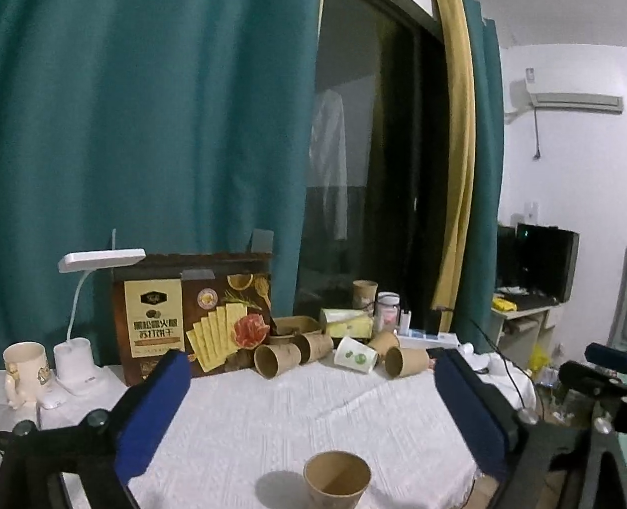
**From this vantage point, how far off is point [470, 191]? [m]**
1.153m

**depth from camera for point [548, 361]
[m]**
1.557m

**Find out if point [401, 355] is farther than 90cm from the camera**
no

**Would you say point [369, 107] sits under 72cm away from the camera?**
no

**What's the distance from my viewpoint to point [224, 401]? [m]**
0.499m

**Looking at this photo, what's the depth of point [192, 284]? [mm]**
541mm

